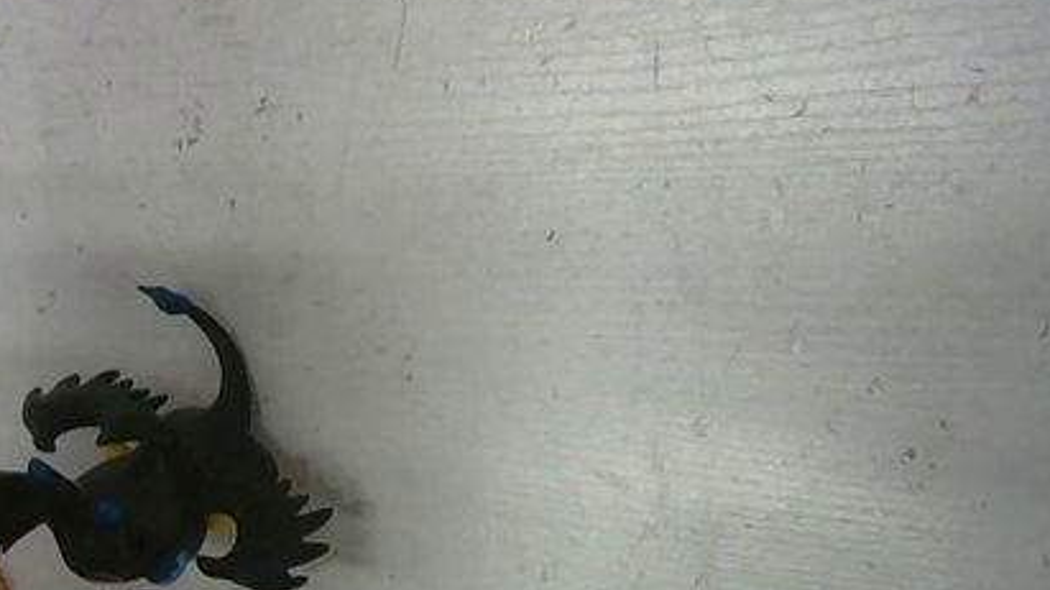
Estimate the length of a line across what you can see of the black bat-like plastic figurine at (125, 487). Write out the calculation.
Real size ≈ 5.7 cm
Endpoints: (55, 527), (252, 418)
Size in the image = sqrt((252 - 55)^2 + (527 - 418)^2) = 225 px
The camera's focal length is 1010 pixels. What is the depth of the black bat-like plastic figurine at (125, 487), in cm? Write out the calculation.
Depth = focal length * real size / size in the image = 1010 * 5.7 / 225 = 25.6 cm
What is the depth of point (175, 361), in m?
0.299
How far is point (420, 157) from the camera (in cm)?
25.7
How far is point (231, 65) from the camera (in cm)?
26.9
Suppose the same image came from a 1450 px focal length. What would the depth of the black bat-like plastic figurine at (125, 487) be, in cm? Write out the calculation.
Depth = focal length * real size / size in the image = 1450 * 5.7 / 225 = 36.7 cm
